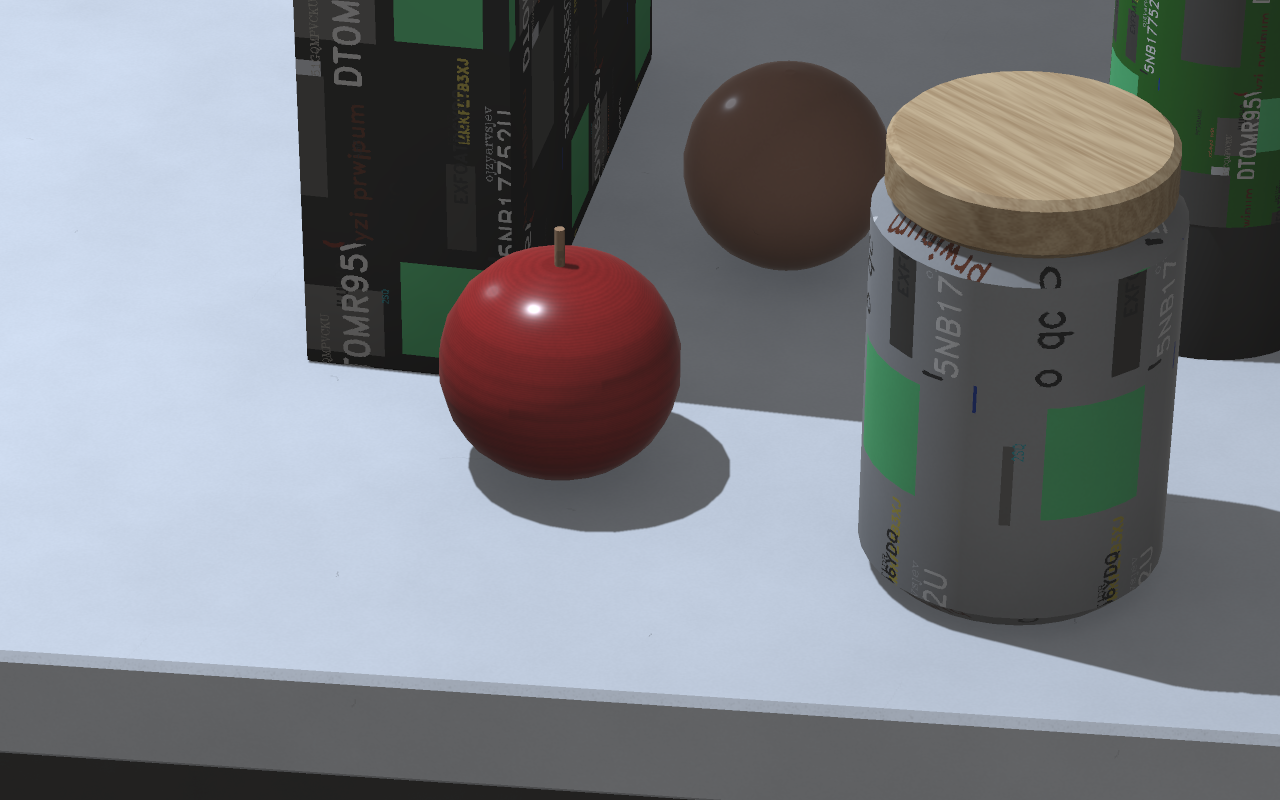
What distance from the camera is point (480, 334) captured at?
1038mm

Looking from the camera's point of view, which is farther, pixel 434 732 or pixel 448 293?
pixel 448 293

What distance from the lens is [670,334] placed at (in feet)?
3.443

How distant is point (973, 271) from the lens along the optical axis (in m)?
0.960

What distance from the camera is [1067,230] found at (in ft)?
3.124

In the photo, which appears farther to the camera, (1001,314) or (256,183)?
(256,183)

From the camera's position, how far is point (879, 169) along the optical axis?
1135 millimetres

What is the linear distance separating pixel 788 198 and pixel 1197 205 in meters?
0.108

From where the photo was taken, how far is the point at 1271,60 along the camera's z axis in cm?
107.3

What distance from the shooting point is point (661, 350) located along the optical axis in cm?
104.4

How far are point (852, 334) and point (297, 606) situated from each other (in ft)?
0.626

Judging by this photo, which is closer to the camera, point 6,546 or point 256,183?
point 6,546

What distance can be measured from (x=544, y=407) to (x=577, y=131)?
0.147 meters

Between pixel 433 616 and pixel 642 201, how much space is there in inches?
8.43

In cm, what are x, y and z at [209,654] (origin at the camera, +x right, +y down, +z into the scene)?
(-10.2, 6.0, 99.9)

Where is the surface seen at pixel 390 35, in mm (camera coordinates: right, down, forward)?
(-62, -91, 1059)

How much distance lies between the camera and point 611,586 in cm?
102.4
